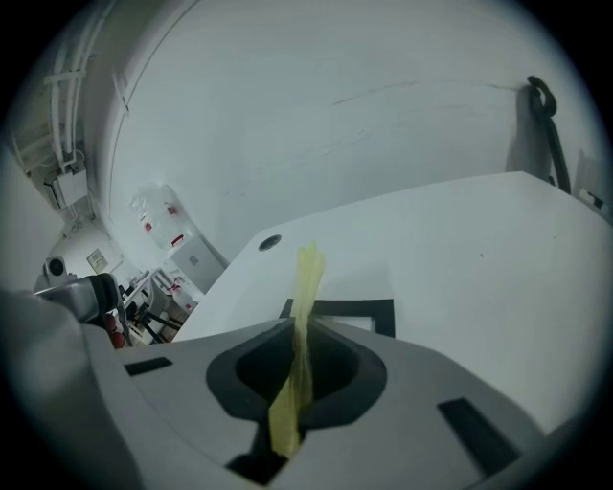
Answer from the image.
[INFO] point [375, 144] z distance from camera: 44.3 cm
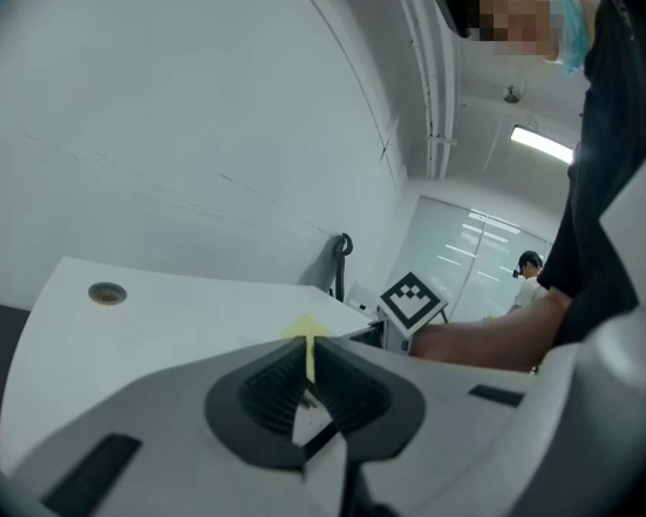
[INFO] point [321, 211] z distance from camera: 115.3 cm
